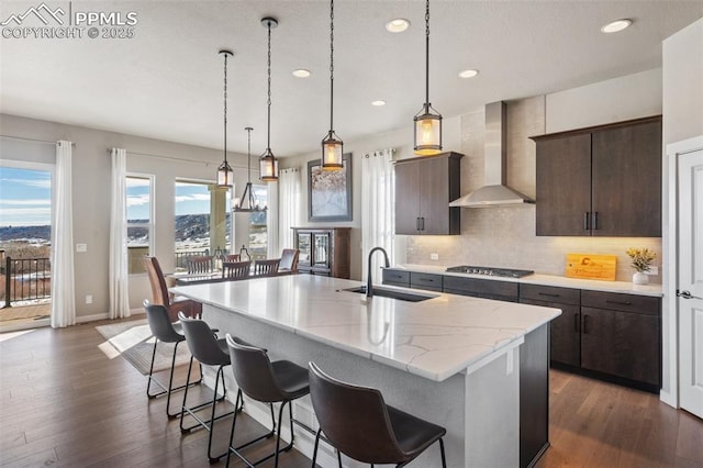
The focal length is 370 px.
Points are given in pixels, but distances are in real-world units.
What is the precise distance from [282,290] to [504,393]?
1.76 meters

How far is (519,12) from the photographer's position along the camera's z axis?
8.65 feet

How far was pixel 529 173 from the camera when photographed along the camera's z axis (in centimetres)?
438

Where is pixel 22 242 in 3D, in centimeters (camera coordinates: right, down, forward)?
(-481, 12, 538)

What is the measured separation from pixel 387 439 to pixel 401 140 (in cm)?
500

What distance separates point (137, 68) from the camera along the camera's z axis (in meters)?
3.55

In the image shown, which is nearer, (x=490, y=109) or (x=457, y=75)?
(x=457, y=75)

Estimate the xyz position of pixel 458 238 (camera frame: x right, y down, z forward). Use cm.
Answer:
(147, 7, 506)

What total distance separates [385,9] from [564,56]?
71.0 inches

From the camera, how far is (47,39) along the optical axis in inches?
118

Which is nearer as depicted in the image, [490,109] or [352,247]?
[490,109]

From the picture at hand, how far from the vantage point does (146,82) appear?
391 cm

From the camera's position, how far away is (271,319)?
2.05 meters

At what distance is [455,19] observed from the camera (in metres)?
2.71

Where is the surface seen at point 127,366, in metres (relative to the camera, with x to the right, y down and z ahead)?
(-2.34, 1.39, 3.86)

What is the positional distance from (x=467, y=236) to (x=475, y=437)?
3.62 meters

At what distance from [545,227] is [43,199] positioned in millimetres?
6793

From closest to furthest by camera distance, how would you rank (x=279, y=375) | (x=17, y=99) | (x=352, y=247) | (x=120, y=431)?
(x=279, y=375), (x=120, y=431), (x=17, y=99), (x=352, y=247)

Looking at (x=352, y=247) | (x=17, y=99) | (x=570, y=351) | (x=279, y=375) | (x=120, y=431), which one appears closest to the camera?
(x=279, y=375)

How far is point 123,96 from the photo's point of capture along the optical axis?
14.1 ft

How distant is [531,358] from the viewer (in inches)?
83.3

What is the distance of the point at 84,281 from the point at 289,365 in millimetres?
5003

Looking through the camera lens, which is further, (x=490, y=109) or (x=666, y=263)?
(x=490, y=109)
